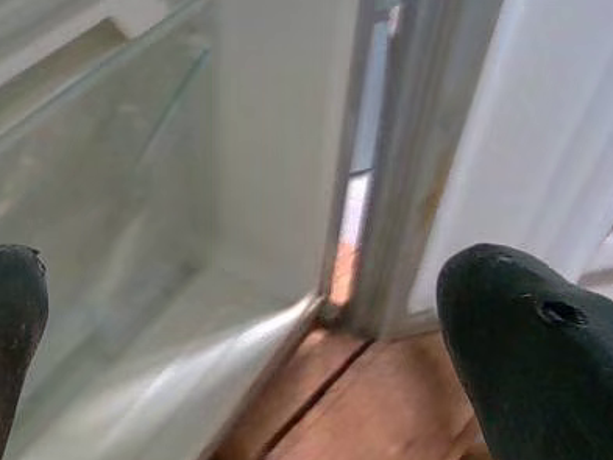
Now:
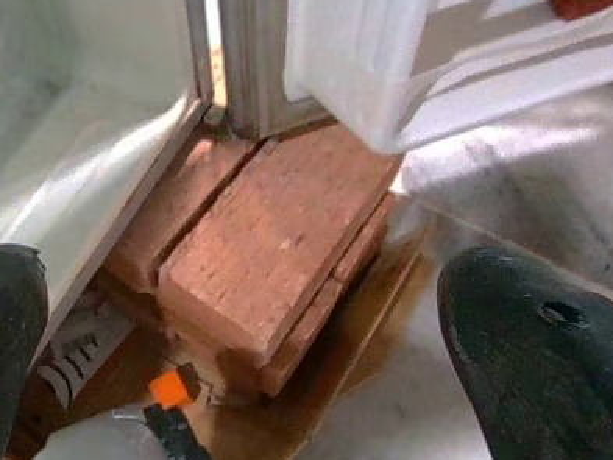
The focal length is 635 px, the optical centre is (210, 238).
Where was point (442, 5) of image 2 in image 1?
[595, 267]
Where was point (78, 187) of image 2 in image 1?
[206, 369]
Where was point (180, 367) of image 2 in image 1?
out of view
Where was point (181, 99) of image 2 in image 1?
[307, 296]
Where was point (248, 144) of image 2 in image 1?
[359, 342]
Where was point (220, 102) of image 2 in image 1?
[337, 300]
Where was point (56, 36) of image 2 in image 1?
[202, 226]
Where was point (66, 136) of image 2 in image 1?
[197, 317]
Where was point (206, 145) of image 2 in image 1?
[317, 337]
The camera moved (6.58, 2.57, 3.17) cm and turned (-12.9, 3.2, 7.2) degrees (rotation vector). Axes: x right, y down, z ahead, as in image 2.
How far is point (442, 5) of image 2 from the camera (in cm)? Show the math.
Same point in image 1: (595, 267)
Lens distortion: small
Without the rotation = (595, 267) rotated by (12.9, -3.2, -7.2) degrees = (548, 78)
Disparity in x = 548 - 442 = 106 px
Pixels from centre = 548 - 210 = 338 px
Depth = (focal length * move right - pixels from centre * move ahead) / disparity = (635 * 6.58 - 338 * 3.17) / 106 = (4178.3 - 1071.46) / 106 = 3106.84 / 106 = 29.3 cm
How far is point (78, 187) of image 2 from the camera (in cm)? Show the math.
Same point in image 1: (206, 369)
Lens distortion: small
Without the rotation = (206, 369) rotated by (12.9, -3.2, -7.2) degrees = (178, 226)
Disparity in x = 178 - 78 = 100 px
Pixels from centre = 178 - 210 = -32 px
Depth = (focal length * move right - pixels from centre * move ahead) / disparity = (635 * 6.58 - (-32) * 3.17) / 100 = (4178.3 - (-101.44)) / 100 = 4279.74 / 100 = 42.8 cm
